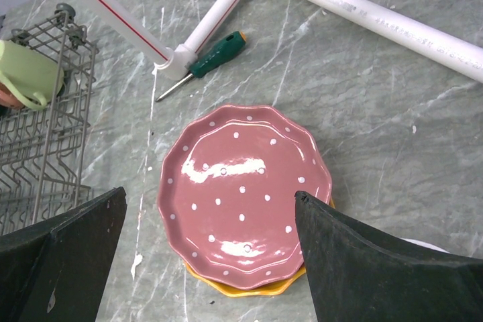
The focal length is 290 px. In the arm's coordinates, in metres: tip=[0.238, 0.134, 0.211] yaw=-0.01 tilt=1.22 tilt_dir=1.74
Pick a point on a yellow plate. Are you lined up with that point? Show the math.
Yellow plate: at (276, 288)
Spot straight below the gripper: (293, 225)
Gap right in the image ≈ -0.015 m
Gap up in the image ≈ -0.061 m
Image right, in the arm's axes = (cos(yaw), sin(yaw)) = (cos(-0.01), sin(-0.01)) = (1.000, -0.010)
Image up, in the arm's axes = (-sin(yaw), cos(yaw)) = (0.010, 1.000)
Move = gap right · image right + gap up · image up = -0.015 · (1.000, -0.010) + (-0.061) · (0.010, 1.000) = (-0.016, -0.061) m
Goal = tip + move = (0.238, 0.134) + (-0.016, -0.061) = (0.222, 0.073) m
Distance to move = √((-0.016)² + (-0.061)²) = 0.063 m
Lined up (within 0.02 m)? 0.063 ≥ 0.02, so no
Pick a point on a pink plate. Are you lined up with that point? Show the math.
Pink plate: at (242, 159)
Spot straight below the gripper: (293, 225)
Gap right in the image ≈ -0.044 m
Gap up in the image ≈ 0.073 m
Image right, in the arm's axes = (cos(yaw), sin(yaw)) = (cos(-0.01), sin(-0.01)) = (1.000, -0.010)
Image up, in the arm's axes = (-sin(yaw), cos(yaw)) = (0.010, 1.000)
Move = gap right · image right + gap up · image up = -0.044 · (1.000, -0.010) + 0.073 · (0.010, 1.000) = (-0.043, 0.073) m
Goal = tip + move = (0.238, 0.134) + (-0.043, 0.073) = (0.195, 0.207) m
Distance to move = √((-0.043)² + 0.073²) = 0.085 m
Lined up (within 0.02 m)? 0.085 ≥ 0.02, so no
